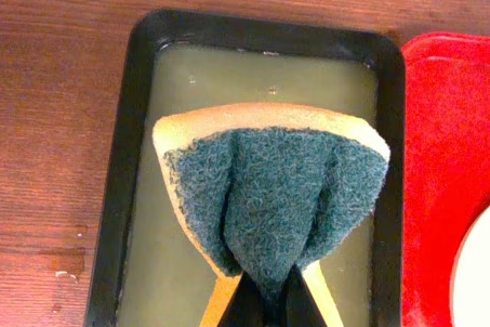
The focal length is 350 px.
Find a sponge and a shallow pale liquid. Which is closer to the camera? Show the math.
Sponge: pixel (276, 166), depth ≈ 7.3 cm
Shallow pale liquid: pixel (206, 77), depth ≈ 27.1 cm
Depths: 7.3 < 27.1
Answer: sponge
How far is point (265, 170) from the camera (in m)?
0.073
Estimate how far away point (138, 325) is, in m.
0.239
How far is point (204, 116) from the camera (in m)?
0.072
